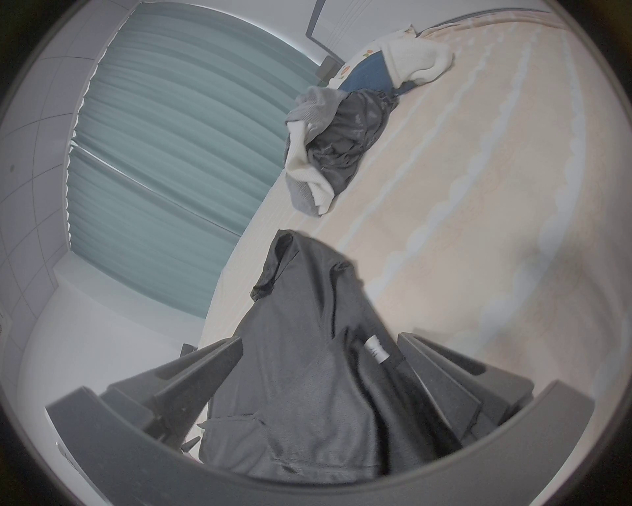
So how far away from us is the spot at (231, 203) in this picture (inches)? Around 57.6 inches.
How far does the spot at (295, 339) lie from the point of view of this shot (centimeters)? Around 18.4 centimeters.
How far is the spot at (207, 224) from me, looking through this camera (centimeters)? Around 151.1 centimeters.
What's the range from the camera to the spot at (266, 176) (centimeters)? Around 140.5 centimeters.
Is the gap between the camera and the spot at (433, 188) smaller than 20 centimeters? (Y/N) Y.
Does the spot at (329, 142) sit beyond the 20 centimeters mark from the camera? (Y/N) Y.
